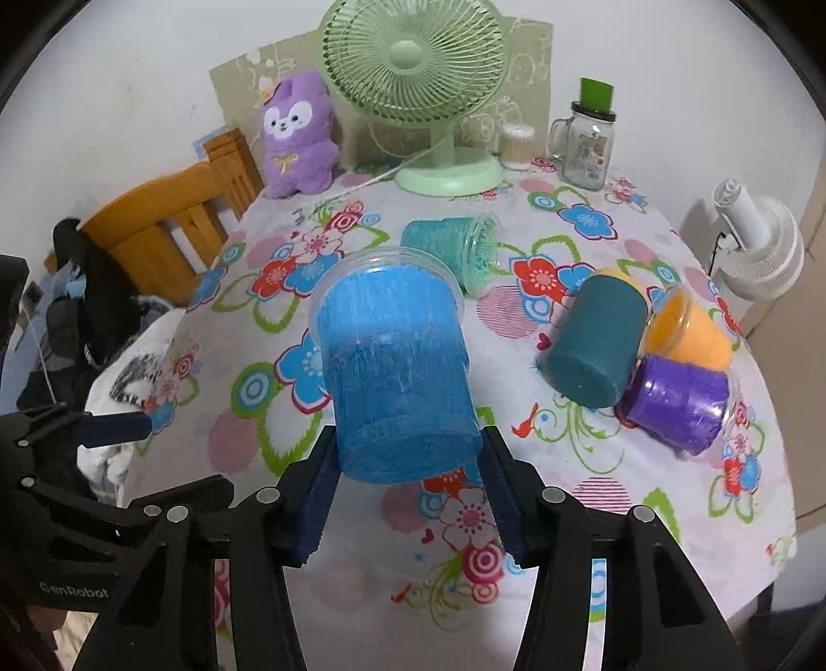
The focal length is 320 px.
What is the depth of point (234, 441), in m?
0.232
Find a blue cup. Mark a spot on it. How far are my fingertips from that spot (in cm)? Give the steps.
Where the fingertips would meet: pixel (413, 440), depth ≈ 12.9 cm
Blue cup: pixel (395, 372), depth ≈ 10.1 cm
Forward = object depth - fingertip depth = 10.1 - 12.9 = -2.8 cm
Right of the fingertips ≈ -0.6 cm
Down from the fingertips ≈ -3.0 cm
Total distance = √(forward² + right² + down²) = √((-2.8)² + (-0.6)² + (-3.0)²) = 4.1 cm
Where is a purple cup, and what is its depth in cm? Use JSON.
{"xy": [677, 403], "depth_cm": 15.7}
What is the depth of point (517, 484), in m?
0.078
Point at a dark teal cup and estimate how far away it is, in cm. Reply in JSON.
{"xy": [594, 346], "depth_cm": 18.9}
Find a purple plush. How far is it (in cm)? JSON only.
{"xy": [300, 140], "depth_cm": 38.9}
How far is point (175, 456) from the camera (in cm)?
22.6
